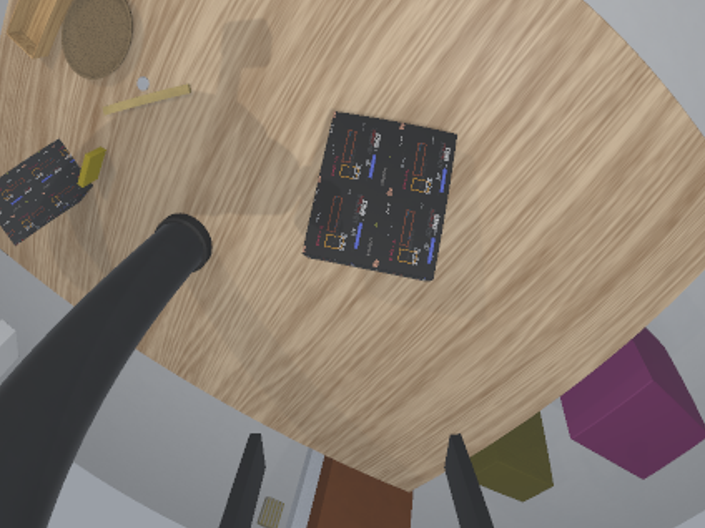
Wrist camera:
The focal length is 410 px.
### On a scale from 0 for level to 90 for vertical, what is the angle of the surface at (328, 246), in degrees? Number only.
36

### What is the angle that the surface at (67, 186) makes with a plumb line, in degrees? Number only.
18

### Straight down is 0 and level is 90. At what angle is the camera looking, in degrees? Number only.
32

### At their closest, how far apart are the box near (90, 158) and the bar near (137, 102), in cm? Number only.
5.0

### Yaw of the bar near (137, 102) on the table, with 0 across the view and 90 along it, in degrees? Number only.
6

